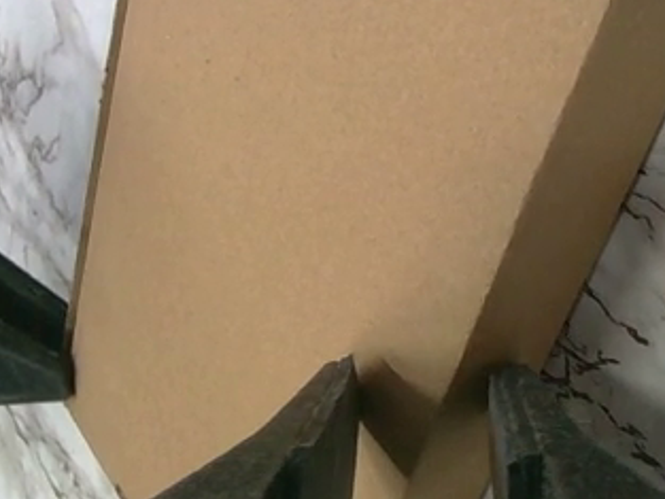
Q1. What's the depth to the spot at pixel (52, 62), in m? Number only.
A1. 0.339

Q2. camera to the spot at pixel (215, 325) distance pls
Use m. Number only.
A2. 0.191

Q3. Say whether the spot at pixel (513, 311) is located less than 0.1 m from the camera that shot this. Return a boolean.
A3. False

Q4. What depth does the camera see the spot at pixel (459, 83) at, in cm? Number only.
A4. 12.4

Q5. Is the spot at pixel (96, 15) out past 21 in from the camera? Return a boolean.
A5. False

